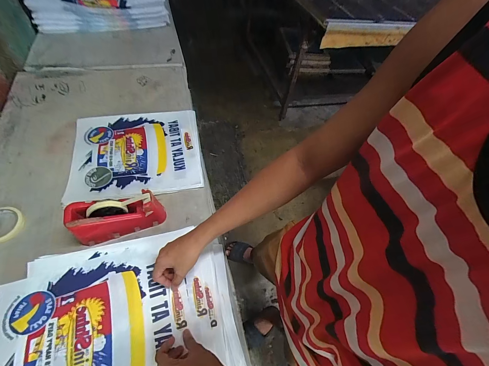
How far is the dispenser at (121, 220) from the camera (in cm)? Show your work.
Endpoints: (65, 227), (165, 208)
Physical size ≈ 25.0 cm
Size in the image = √((165 − 65)² + (227 − 208)²) = 102 px
Focal length ≈ 230 px
Depth = focal length × physical size / size in the image = 230 × 25.0 / 102 = 56.4 cm
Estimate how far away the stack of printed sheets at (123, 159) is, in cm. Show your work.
Endpoints: (70, 165), (200, 149)
Physical size ≈ 41.7 cm
Size in the image = √((200 − 70)² + (165 − 149)²) = 131 px
Depth = focal length × physical size / size in the image = 230 × 41.7 / 131 = 73.2 cm
